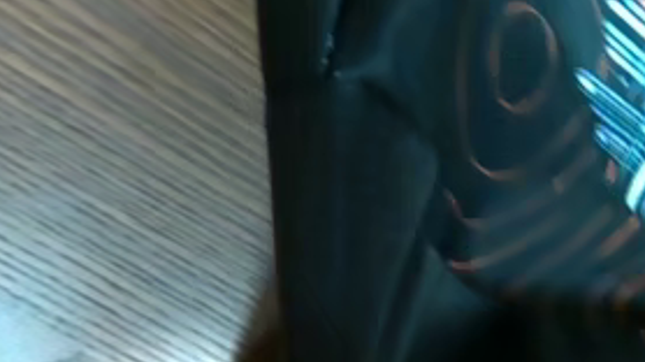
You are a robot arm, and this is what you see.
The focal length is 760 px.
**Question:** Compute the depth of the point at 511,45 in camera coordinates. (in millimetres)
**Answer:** 196 millimetres.

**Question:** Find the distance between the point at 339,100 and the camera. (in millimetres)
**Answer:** 199 millimetres.

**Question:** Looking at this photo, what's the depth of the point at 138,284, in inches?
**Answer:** 8.2 inches.

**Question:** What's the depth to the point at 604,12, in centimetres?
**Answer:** 19.7 centimetres.

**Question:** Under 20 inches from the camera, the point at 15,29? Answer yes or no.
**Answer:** Yes.

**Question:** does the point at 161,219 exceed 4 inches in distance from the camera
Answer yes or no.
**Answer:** Yes.

